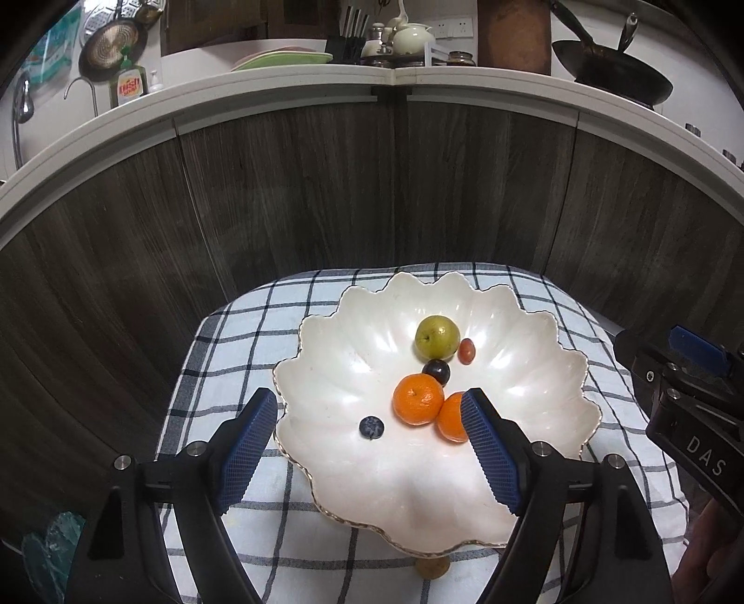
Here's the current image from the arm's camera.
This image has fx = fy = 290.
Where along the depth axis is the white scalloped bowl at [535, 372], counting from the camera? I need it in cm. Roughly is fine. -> around 26 centimetres
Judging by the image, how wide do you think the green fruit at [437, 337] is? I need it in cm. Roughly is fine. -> around 5 centimetres
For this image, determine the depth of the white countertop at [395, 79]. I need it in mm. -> around 434 millimetres
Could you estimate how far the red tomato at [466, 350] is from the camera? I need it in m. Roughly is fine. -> around 0.30 metres
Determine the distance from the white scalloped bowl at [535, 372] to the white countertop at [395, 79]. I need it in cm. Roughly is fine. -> around 58 centimetres
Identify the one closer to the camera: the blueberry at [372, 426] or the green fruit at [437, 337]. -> the blueberry
